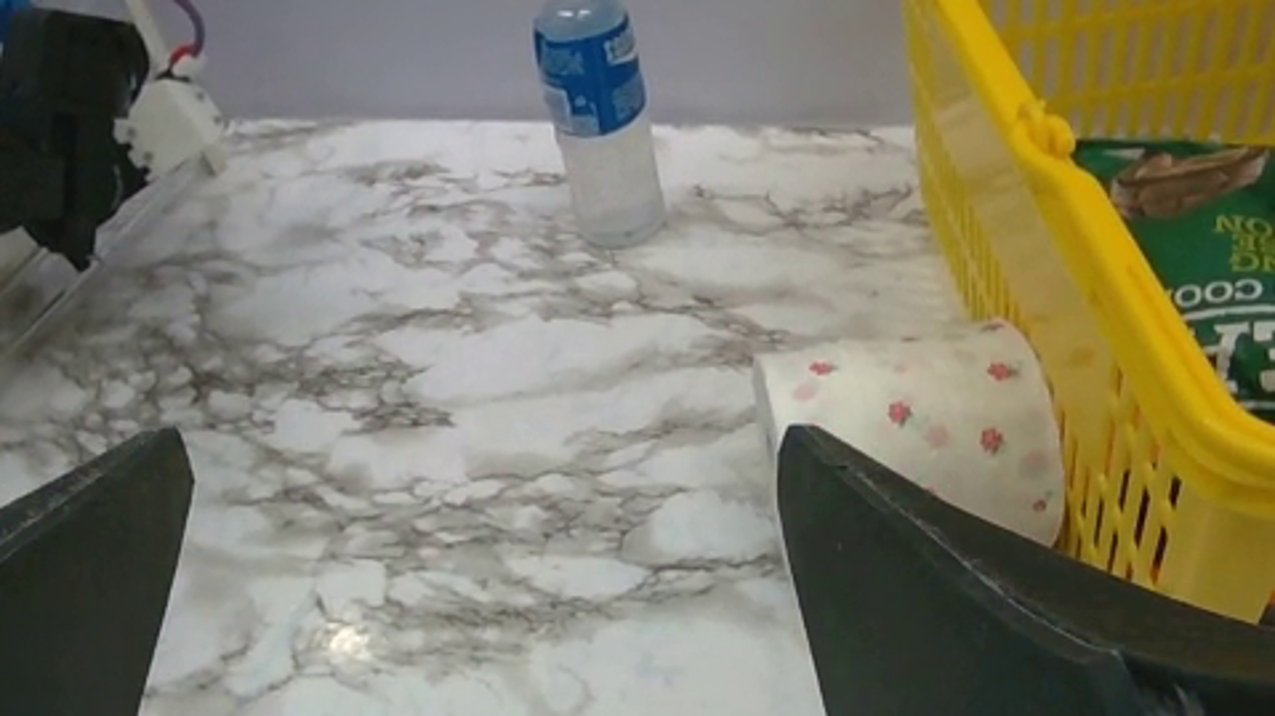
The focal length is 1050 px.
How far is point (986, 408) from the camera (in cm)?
44.3
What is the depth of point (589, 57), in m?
0.635
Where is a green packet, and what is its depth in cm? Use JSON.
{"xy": [1212, 208], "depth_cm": 52.3}
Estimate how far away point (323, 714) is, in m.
0.519
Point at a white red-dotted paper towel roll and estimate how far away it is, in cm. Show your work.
Location: (951, 408)
Edges: (792, 352), (1058, 445)
Size in pixels = √((1058 - 792)² + (445 - 352)²) = 282 px
Actual size ≈ 11.7 cm
Depth = focal length · actual size / size in pixels = 1050 · 11.7 / 282 = 43.6 cm
